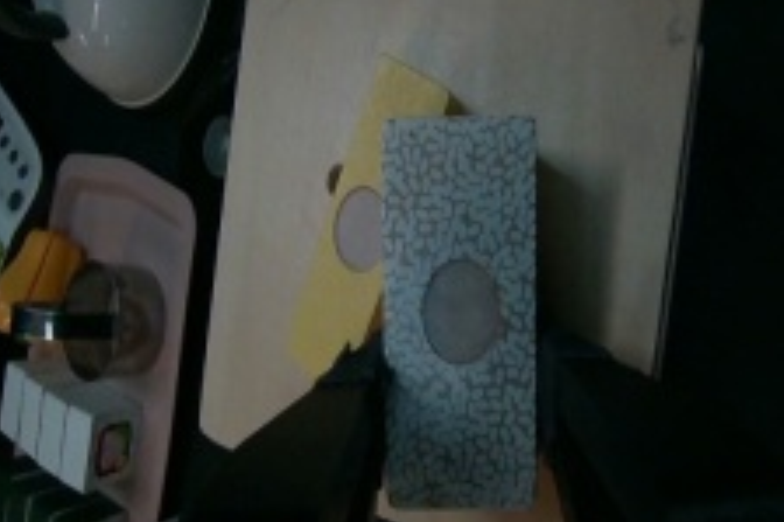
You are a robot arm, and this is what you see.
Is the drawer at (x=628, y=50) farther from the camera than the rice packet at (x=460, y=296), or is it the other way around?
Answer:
drawer
